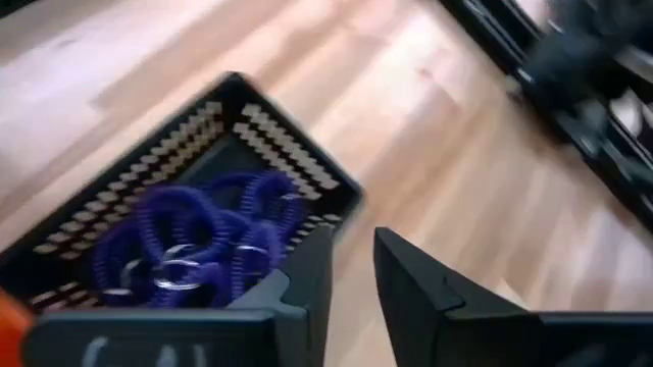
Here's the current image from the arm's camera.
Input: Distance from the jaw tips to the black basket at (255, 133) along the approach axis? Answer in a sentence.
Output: For the fingertips to be even with the black basket at (255, 133), the arm must advance 5.1 inches.
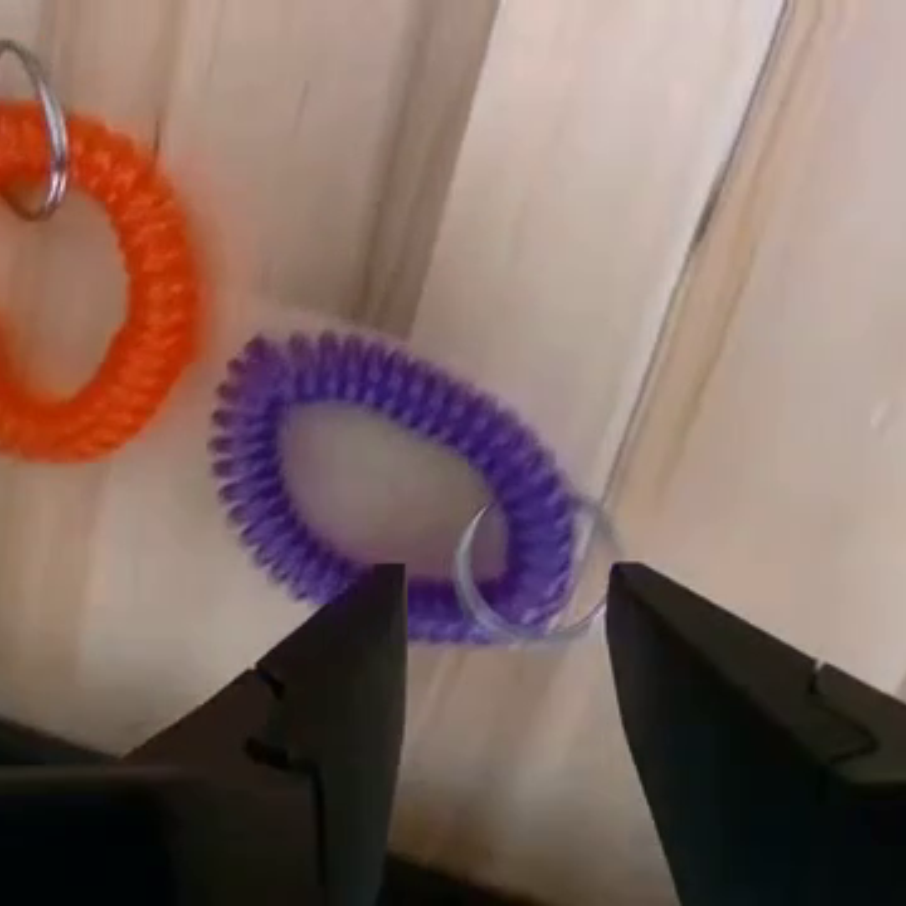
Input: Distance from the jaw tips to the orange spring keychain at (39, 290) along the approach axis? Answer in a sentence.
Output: For the fingertips to be even with the orange spring keychain at (39, 290), the arm must advance 1.5 inches.
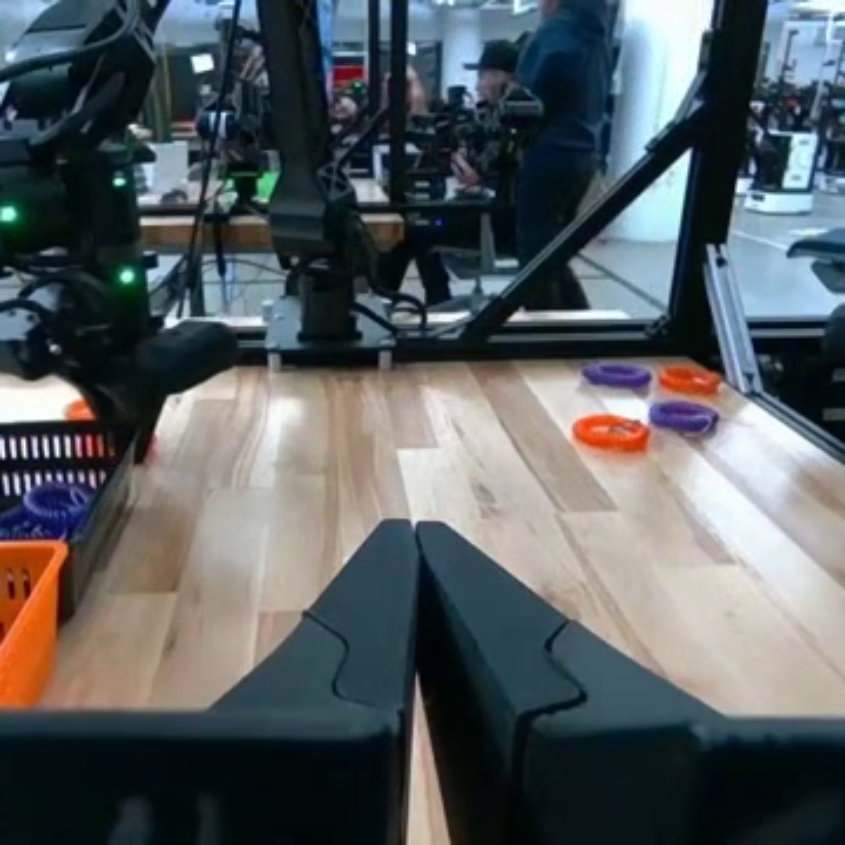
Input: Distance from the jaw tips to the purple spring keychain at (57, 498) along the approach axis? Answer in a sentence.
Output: For the fingertips to be even with the purple spring keychain at (57, 498), the arm must advance 12.9 inches.
